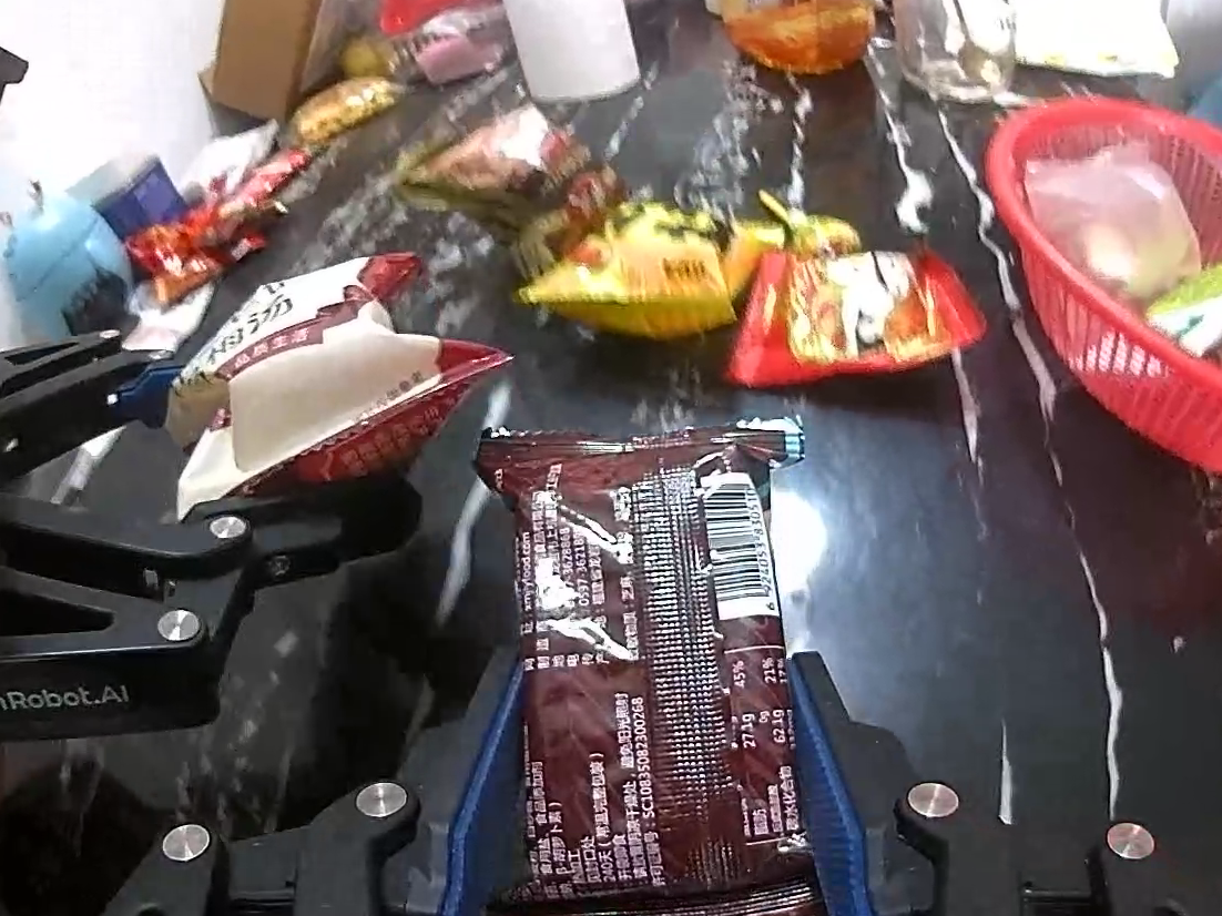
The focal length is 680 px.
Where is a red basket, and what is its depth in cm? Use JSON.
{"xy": [1217, 408], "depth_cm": 12.7}
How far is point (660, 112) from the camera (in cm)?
35.5
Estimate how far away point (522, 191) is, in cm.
23.9
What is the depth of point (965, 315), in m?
0.185
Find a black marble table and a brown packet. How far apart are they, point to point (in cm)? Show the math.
Black marble table: pixel (1172, 621), depth ≈ 14.3 cm
Brown packet: pixel (657, 654), depth ≈ 10.8 cm
Offset across the image ≈ 13.9 cm
Depth offset = 14.3 - 10.8 = 3.5 cm
Total distance = √(offset across the image² + depth offset²) = √(13.9² + 3.5²) = 14.3 cm
